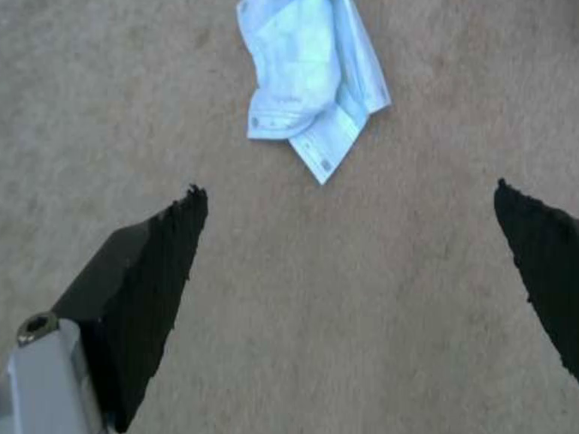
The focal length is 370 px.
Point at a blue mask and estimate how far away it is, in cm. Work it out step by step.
Pixel: (309, 69)
Opposite edges: (253, 95), (372, 46)
Apparent span = sqrt((372 - 253)^2 + (95 - 46)^2) = 129 px
Actual span ≈ 9.7 cm
Depth = focal length * actual span / apparent span = 370 * 9.7 / 129 = 27.8 cm
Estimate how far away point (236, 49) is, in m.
0.30
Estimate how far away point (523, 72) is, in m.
0.29
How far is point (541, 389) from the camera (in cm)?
26.6
